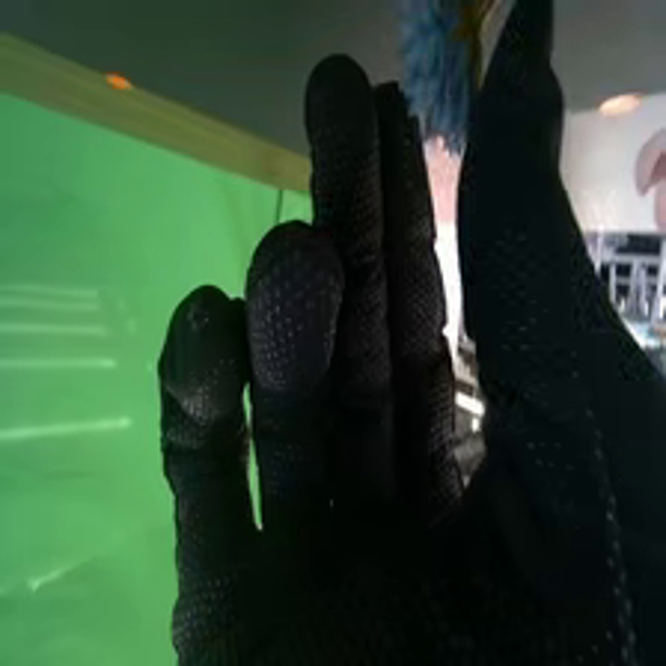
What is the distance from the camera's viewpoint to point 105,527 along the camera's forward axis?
3.297ft

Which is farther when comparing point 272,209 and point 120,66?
point 272,209

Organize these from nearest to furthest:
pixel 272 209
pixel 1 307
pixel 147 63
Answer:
pixel 147 63 → pixel 1 307 → pixel 272 209

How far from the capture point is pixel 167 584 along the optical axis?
3.714ft

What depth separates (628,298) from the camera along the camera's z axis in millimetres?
2603

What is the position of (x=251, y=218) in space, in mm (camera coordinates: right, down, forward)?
(-293, -218, 1156)

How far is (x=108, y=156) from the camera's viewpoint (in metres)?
0.919

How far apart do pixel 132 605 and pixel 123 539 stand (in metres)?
0.141

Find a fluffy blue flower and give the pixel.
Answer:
(435, 66)

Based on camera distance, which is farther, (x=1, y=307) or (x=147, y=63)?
(x=1, y=307)

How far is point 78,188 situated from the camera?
2.920 feet

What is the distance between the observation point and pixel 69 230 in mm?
887

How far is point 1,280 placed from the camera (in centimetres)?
82.5

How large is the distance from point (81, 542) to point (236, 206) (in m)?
0.728

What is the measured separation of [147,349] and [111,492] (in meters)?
0.263

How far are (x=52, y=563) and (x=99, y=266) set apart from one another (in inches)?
19.44

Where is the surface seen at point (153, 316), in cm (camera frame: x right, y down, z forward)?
(-55.6, -2.4, 101.6)

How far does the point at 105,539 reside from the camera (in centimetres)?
100.7
